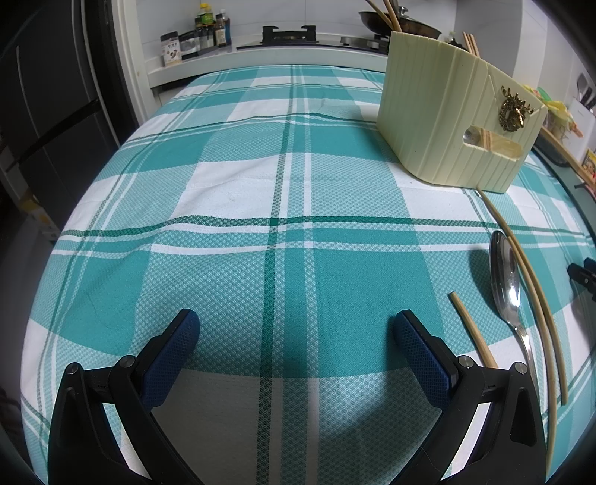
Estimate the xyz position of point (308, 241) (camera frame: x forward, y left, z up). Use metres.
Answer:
(0.137, -0.007, 0.004)

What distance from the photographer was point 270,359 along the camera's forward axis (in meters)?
0.098

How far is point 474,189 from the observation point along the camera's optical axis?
0.176m

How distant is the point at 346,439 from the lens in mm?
74

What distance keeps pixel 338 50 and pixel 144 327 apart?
64.1 centimetres

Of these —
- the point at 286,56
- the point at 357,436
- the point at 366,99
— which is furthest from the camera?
the point at 286,56

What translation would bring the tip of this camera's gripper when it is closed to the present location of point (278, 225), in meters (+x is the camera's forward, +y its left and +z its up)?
(0.014, 0.011, 0.049)

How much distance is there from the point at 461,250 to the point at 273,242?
132 millimetres

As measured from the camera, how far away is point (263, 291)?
11.8 cm

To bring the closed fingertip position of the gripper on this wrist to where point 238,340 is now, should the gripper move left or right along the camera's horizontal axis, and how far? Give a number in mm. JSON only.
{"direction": "left", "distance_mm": 27}

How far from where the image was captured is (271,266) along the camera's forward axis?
12.6cm

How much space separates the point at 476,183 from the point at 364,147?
0.122 m

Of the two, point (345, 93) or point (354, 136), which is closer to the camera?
point (354, 136)

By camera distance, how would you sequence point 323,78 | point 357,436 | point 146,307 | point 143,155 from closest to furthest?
1. point 357,436
2. point 146,307
3. point 143,155
4. point 323,78

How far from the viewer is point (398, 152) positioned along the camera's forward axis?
19.0 cm

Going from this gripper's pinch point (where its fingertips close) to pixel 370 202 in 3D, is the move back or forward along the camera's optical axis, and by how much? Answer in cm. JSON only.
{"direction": "forward", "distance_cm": 2.7}

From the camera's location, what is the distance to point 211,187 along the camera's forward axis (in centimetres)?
16.7

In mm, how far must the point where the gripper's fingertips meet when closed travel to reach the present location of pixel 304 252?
32

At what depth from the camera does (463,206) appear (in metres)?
0.159

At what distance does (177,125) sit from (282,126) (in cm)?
15.3

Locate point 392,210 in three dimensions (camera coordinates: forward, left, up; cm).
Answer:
(15.4, -6.9, 2.6)

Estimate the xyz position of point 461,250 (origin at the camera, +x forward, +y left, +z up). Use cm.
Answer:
(13.4, -11.9, -0.2)

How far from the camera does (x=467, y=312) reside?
0.105m

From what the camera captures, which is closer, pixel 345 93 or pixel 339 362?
pixel 339 362

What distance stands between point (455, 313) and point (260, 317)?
0.363 feet

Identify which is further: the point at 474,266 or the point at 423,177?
the point at 423,177

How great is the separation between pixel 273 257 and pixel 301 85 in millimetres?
354
